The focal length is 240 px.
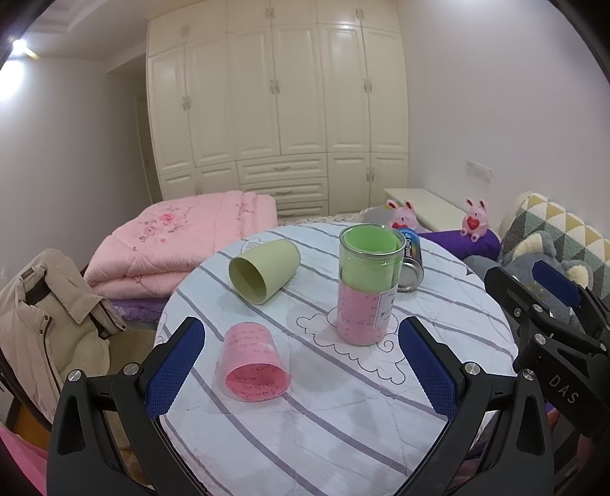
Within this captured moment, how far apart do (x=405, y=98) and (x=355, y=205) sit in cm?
117.7

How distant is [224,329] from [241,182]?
1.89m

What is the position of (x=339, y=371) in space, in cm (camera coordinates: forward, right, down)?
(23.3, 4.3, 13.2)

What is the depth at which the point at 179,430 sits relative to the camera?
0.530ft

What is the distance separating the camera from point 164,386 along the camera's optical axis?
6.5 centimetres

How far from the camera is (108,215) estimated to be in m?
2.10

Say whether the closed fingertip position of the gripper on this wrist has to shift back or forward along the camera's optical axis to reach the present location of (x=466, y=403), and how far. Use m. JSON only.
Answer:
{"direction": "back", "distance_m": 0.084}

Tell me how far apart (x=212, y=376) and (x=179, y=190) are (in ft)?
7.06

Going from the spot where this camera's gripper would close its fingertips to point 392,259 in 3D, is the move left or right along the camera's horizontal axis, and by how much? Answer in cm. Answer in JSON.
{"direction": "right", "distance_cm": 8.5}

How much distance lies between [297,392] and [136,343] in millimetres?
671

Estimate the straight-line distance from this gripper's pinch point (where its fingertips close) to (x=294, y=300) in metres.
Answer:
0.22

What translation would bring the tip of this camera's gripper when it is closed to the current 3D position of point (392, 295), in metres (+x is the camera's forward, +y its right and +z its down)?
(0.100, 0.097, 0.011)

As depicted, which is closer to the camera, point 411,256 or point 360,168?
point 411,256

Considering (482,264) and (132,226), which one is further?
(132,226)

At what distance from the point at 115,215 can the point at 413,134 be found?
341.7cm

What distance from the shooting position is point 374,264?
20.6 centimetres

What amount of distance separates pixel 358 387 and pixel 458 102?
1.71 meters

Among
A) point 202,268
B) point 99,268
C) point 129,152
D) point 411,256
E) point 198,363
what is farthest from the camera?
point 129,152

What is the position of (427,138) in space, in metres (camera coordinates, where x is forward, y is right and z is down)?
(1.543, 1.038, -0.916)

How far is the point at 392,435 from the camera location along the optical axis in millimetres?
156

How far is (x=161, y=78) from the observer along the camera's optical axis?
1425 mm

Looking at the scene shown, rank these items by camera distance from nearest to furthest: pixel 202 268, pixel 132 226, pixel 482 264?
pixel 202 268 < pixel 482 264 < pixel 132 226

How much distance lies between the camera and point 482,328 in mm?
243

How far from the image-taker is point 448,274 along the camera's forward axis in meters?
0.36

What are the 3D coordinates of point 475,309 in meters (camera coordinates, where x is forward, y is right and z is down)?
(0.277, 0.267, 0.088)

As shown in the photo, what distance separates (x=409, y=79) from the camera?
1525 mm

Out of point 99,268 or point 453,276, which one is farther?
point 99,268
